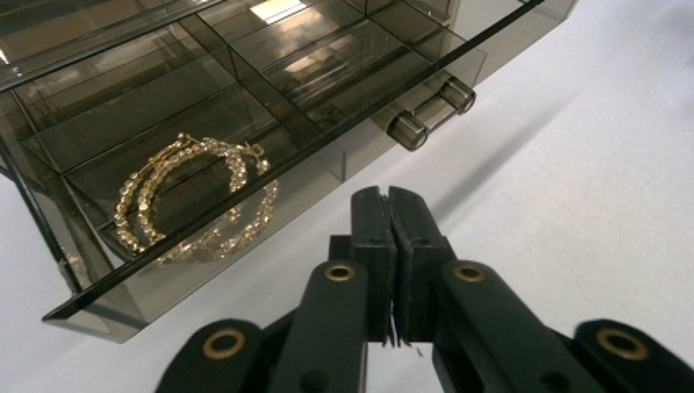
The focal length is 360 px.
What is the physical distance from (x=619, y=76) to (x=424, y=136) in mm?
237

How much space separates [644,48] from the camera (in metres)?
0.275

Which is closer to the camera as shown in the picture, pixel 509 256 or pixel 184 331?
pixel 184 331

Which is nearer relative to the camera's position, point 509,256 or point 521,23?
point 521,23

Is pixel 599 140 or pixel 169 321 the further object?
pixel 599 140

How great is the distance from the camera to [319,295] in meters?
0.066

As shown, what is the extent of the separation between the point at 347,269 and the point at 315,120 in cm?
13.6

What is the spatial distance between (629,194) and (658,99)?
9.5cm

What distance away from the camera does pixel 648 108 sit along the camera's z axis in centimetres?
24.0

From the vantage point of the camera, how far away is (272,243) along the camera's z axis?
0.186m

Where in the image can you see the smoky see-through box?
(246,99)

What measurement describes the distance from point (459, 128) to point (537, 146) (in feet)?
0.162

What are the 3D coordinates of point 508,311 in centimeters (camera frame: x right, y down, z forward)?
(2.7, 2.0, 6.0)

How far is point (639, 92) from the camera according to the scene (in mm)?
248

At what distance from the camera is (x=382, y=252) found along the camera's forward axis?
0.261 ft

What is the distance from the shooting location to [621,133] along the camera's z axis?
0.228 metres

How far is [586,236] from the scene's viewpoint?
0.619ft

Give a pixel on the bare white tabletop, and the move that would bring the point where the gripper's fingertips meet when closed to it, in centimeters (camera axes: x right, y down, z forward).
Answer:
(590, 164), offset (13.8, -2.7, 10.1)

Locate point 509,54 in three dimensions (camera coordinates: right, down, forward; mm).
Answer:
(70, -61, 152)
